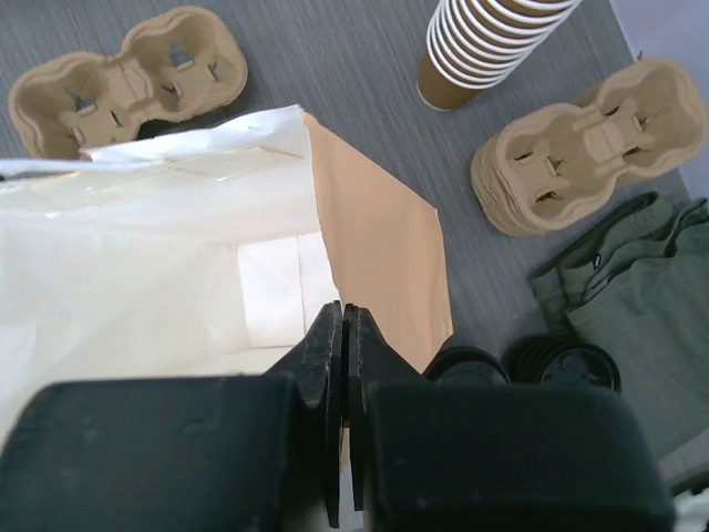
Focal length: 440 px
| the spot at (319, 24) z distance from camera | 47.3 cm |
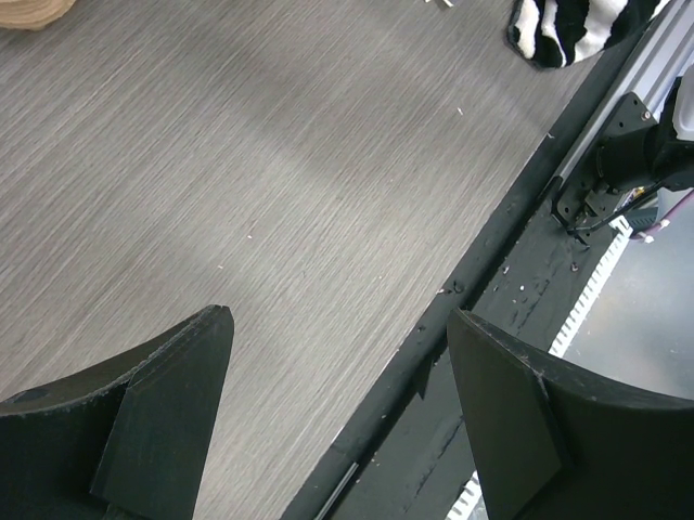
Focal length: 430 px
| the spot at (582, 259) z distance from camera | 48.3 cm |
